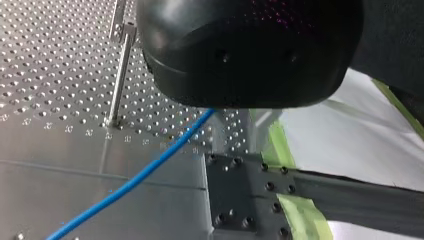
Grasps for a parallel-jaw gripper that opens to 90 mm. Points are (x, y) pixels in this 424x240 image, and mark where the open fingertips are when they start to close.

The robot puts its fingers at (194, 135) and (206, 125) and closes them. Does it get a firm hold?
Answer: Yes

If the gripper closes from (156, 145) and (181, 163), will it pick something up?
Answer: Yes

